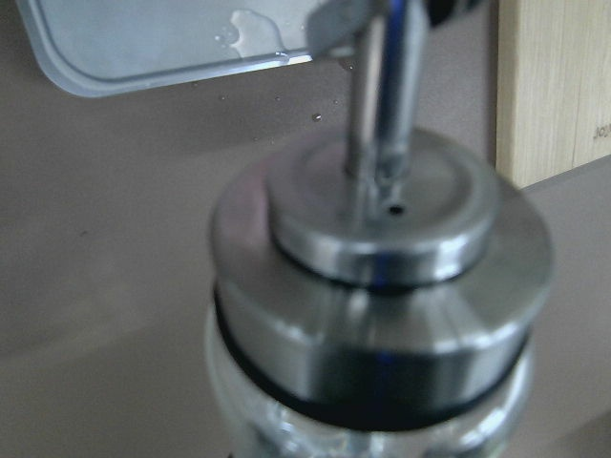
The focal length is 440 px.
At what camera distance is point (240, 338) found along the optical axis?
0.171 metres

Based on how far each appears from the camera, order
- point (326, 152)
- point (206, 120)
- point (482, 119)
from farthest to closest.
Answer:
point (482, 119) → point (206, 120) → point (326, 152)

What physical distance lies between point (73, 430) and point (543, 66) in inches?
15.52

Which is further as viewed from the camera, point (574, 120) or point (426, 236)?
point (574, 120)

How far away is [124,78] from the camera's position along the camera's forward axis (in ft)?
0.612

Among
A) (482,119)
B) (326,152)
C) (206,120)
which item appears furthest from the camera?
(482,119)

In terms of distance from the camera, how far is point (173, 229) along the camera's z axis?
10.12 inches

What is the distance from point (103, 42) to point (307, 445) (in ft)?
0.589

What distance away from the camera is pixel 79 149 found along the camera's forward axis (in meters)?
0.223

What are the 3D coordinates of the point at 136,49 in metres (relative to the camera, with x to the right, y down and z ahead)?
(-0.071, -0.075, 0.184)

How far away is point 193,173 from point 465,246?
15.4 cm

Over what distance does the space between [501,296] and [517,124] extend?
6.14 inches

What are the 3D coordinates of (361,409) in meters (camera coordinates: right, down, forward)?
(0.019, 0.064, 0.156)

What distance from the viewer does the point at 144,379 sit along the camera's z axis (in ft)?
0.937

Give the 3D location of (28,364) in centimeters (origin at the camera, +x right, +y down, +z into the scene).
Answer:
(-15.9, 7.9, 25.1)

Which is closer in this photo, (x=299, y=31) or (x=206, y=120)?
(x=299, y=31)

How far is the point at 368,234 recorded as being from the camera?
0.508 feet

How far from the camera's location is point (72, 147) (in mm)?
221

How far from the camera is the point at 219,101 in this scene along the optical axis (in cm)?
24.1

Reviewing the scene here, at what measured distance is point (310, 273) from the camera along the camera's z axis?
0.538ft

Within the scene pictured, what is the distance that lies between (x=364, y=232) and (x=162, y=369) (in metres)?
0.197

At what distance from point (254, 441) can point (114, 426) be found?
14.7 centimetres

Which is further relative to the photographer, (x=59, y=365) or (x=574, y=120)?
(x=574, y=120)
